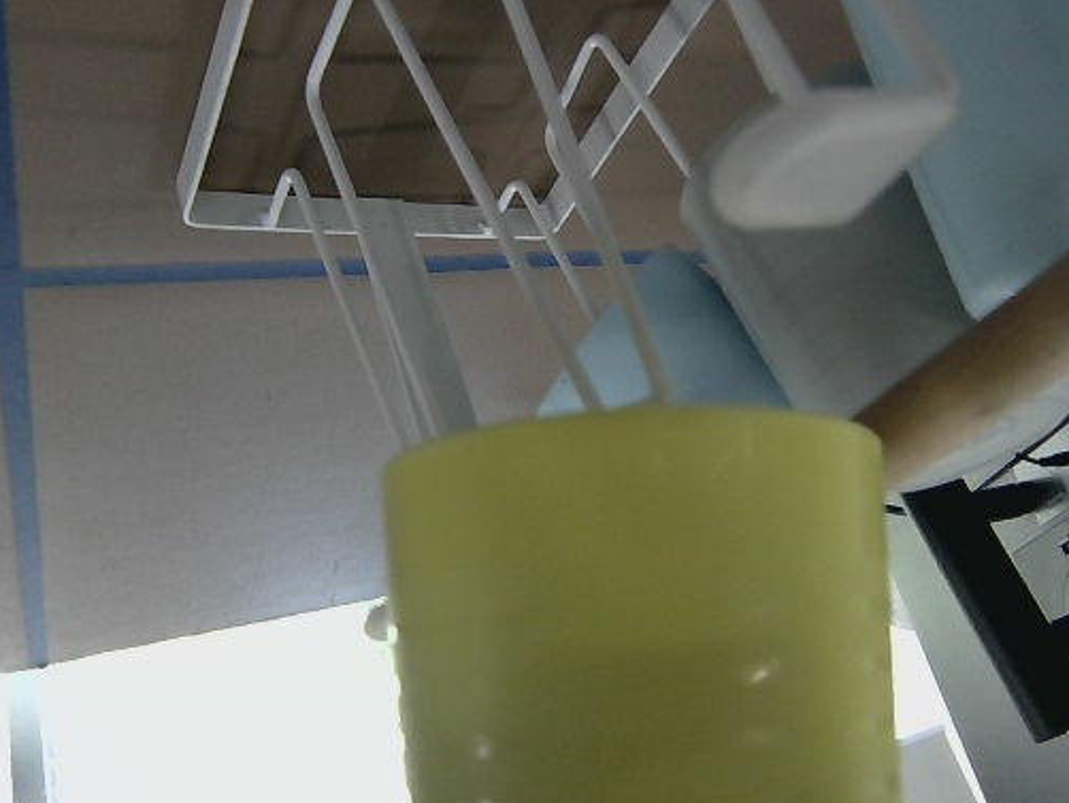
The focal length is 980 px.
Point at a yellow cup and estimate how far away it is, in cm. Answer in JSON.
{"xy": [639, 595], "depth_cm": 10.0}
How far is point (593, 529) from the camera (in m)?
0.103
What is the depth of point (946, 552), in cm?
58.7
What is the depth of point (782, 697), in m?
0.102
